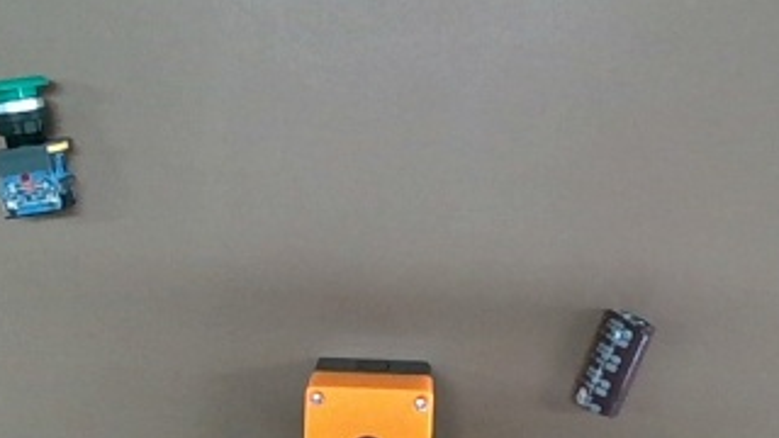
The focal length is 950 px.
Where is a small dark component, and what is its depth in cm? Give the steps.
Pixel: (619, 344)
Edge pixels: (592, 412), (632, 313)
Apparent span = sqrt((632 - 592)^2 + (412 - 313)^2) = 107 px
Physical span: about 6.6 cm
Distance from the camera = focal length * physical span / apparent span = 950 * 6.6 / 107 = 58.6 cm
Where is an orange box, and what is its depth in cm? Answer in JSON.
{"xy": [366, 407], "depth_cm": 53.5}
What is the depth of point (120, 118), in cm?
55.9
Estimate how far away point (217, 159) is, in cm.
56.6
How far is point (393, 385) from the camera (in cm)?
54.3
